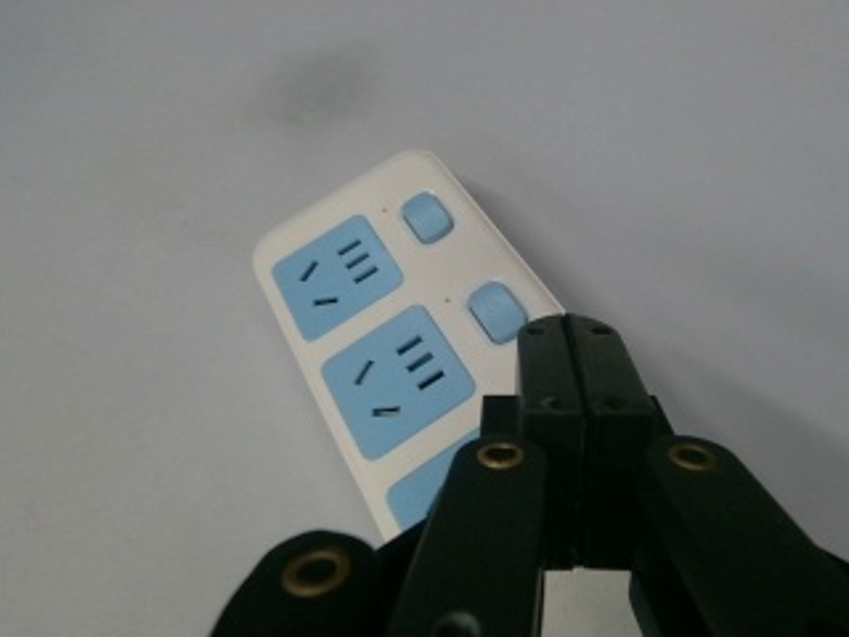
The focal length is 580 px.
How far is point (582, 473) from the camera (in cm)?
7.9
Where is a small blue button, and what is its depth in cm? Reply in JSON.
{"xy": [428, 218], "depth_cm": 17.7}
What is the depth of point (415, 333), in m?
0.161
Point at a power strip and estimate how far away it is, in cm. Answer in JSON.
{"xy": [404, 290], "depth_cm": 16.8}
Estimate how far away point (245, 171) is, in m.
0.247
